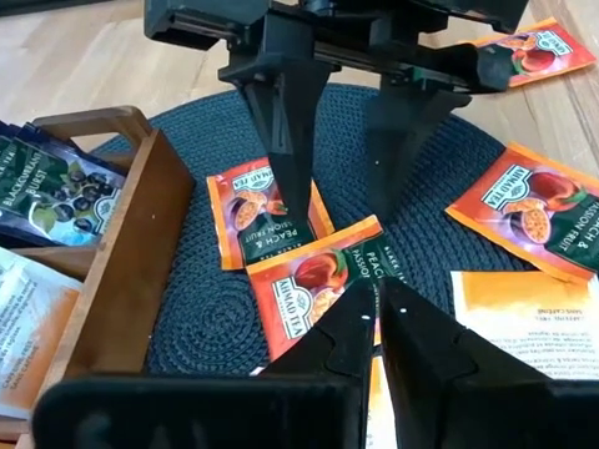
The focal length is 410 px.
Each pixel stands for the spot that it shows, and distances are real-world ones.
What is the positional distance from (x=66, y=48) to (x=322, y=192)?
1.183 feet

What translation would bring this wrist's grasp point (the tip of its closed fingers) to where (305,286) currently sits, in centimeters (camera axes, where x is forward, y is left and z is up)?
(10.0, 1.6, -1.2)

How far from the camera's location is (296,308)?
20.2 cm

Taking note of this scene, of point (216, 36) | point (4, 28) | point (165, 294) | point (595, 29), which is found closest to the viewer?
point (216, 36)

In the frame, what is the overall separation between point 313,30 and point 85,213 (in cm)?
15.7

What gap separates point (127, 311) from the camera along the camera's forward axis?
0.19 meters

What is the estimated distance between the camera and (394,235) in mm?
217

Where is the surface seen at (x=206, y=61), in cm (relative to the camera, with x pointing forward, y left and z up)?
(36.6, 8.2, 14.4)

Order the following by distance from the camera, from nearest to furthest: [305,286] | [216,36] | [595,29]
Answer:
[216,36] < [305,286] < [595,29]

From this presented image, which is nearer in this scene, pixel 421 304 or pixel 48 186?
pixel 421 304

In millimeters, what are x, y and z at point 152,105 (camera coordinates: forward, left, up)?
(346, 121, 99)

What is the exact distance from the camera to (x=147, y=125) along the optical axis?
0.774 ft

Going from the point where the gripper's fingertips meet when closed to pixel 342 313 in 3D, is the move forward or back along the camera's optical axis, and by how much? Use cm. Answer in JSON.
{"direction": "back", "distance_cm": 2.7}

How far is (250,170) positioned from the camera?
262 millimetres

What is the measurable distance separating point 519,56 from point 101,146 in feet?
0.98

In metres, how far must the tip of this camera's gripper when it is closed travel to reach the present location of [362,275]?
0.10

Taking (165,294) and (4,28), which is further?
(4,28)

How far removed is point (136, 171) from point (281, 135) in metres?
0.09

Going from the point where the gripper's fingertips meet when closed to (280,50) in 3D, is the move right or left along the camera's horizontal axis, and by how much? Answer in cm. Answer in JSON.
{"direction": "left", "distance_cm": 2.6}

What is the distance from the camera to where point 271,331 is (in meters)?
0.20

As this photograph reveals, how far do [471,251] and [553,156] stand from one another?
85 mm

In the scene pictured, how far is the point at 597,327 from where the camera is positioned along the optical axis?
16.7 centimetres

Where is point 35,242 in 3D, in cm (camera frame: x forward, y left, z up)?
(21.4, 13.3, -0.9)

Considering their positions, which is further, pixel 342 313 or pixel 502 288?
pixel 502 288

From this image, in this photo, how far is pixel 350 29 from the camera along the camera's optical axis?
18.0 cm

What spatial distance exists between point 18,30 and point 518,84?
1.773 ft

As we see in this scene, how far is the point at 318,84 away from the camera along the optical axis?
0.553 ft
